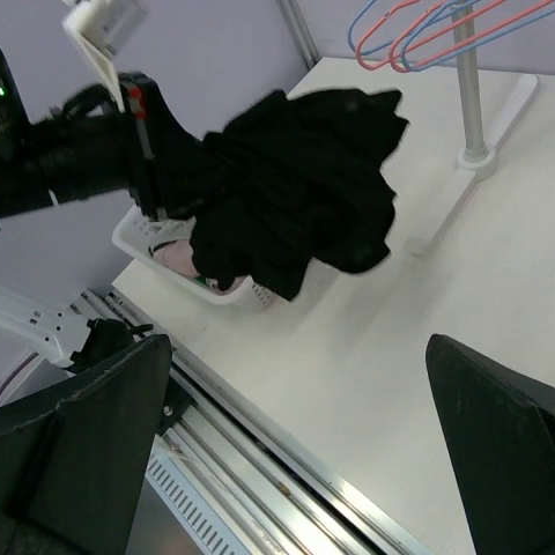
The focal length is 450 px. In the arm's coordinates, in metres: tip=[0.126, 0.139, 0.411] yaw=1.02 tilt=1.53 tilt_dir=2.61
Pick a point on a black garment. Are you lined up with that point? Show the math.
Black garment: at (300, 161)
Spot straight below the gripper: (459, 528)
Offset right in the picture ≈ -0.044 m
Offset up in the picture ≈ 0.237 m
Picture right, in the arm's axes = (cos(yaw), sin(yaw)) = (cos(1.02), sin(1.02)) = (0.523, 0.852)
Picture up, in the arm's axes = (-sin(yaw), cos(yaw)) = (-0.852, 0.523)
Move = offset right · picture right + offset up · picture up = -0.044 · (0.523, 0.852) + 0.237 · (-0.852, 0.523) = (-0.225, 0.086) m
Target = tip + move = (0.126, 0.139) + (-0.225, 0.086) = (-0.099, 0.225) m
Length of the move = √((-0.225)² + 0.086²) = 0.241 m
Lined up (within 0.02 m)? 0.241 ≥ 0.02, so no
